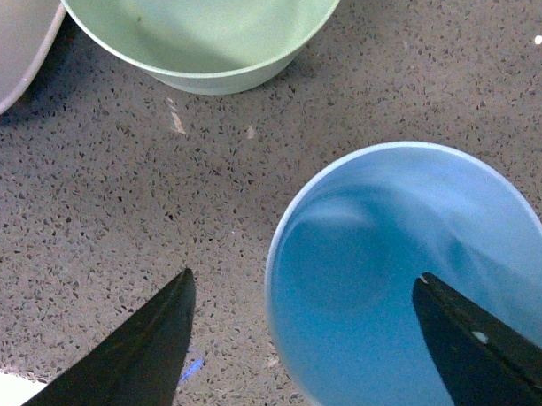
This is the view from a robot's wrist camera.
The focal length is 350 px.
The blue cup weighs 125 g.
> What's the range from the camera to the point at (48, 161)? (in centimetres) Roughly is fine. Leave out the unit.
17
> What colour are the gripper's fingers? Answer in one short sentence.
The gripper's fingers are black.
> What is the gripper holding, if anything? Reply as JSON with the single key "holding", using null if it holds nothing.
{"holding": null}
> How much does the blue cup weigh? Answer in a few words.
125 g
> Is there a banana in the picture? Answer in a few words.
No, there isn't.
